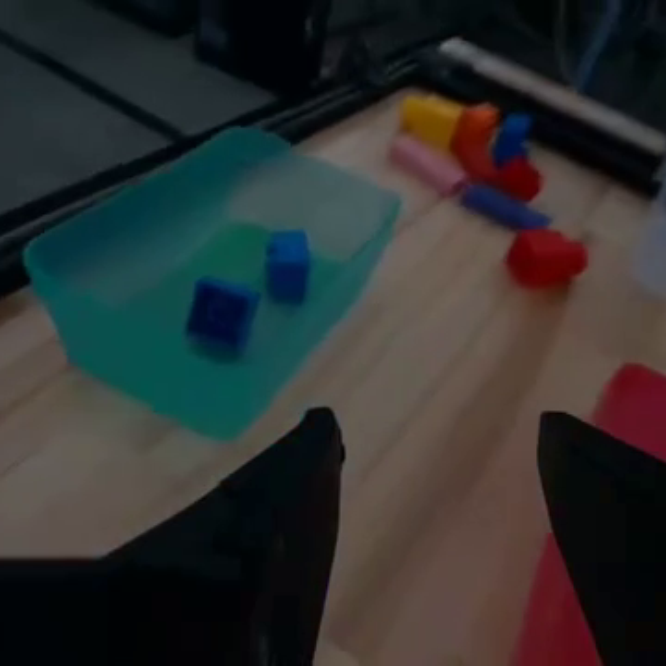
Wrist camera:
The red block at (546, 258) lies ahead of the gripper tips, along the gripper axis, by 34.1cm.
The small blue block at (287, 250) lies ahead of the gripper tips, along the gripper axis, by 26.7cm.
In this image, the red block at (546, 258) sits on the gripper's right.
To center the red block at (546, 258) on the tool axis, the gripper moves 10.2cm to the right and 4.0cm down.
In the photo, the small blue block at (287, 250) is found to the left of the gripper.
